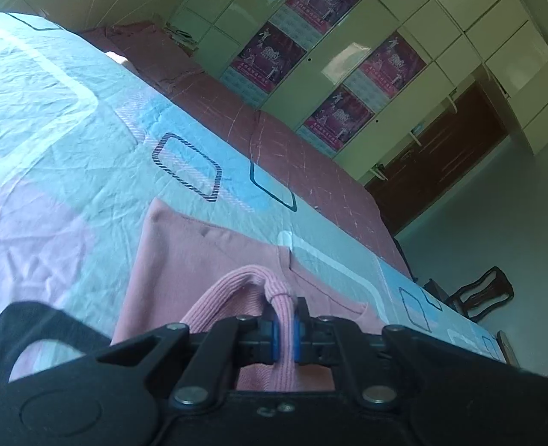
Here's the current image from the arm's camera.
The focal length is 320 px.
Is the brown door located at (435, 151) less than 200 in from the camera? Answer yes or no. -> Yes
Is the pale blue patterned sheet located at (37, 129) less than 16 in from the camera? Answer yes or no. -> Yes
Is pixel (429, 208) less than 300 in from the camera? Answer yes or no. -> Yes
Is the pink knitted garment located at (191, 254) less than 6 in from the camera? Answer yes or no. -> No
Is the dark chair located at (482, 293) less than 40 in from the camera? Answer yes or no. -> No
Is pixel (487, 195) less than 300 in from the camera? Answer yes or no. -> Yes
